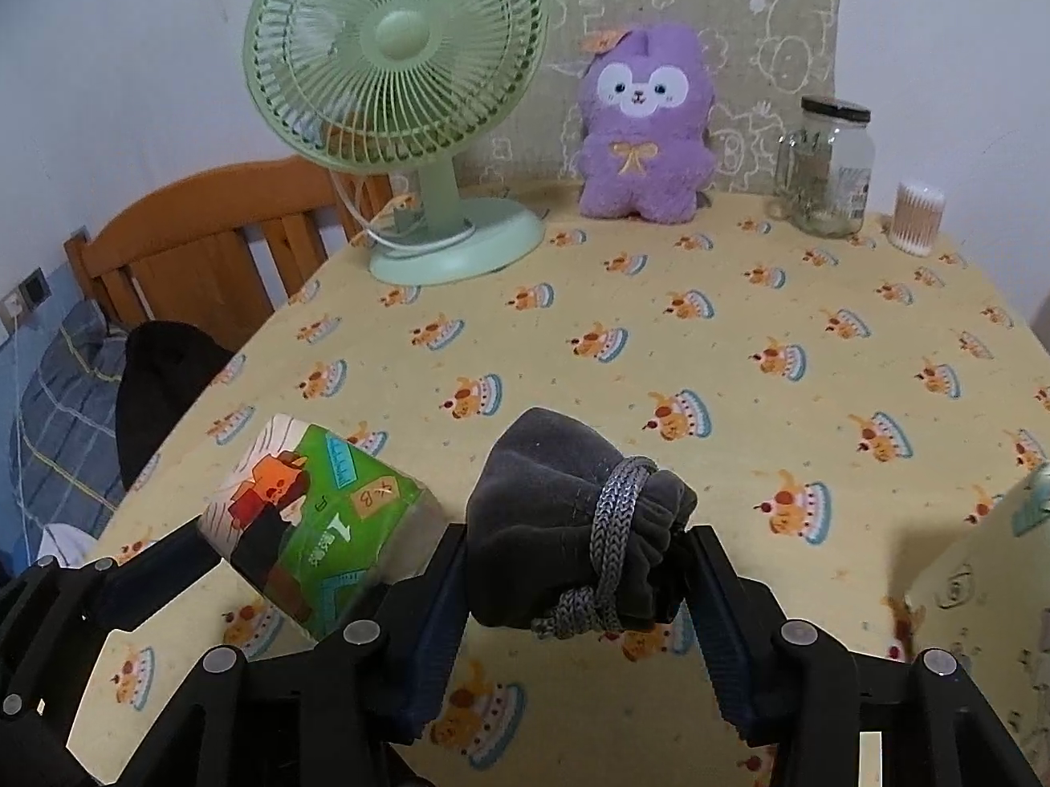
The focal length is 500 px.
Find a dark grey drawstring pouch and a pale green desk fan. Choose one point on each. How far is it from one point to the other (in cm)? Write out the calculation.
Dark grey drawstring pouch: pixel (567, 526), depth ≈ 10.2 cm
Pale green desk fan: pixel (399, 100), depth ≈ 26.4 cm
Offset in the image plane ≈ 25.7 cm
Depth offset = 26.4 - 10.2 = 16.2 cm
Straight-line distance = √(offset in the image plane² + depth offset²) = √(25.7² + 16.2²) = 30.4 cm
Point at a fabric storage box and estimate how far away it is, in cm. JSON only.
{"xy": [984, 574], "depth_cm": 10.9}
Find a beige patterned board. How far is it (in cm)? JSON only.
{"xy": [775, 45], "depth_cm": 40.1}
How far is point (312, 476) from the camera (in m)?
0.131
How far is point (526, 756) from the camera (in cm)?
14.2
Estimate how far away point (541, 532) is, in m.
0.103
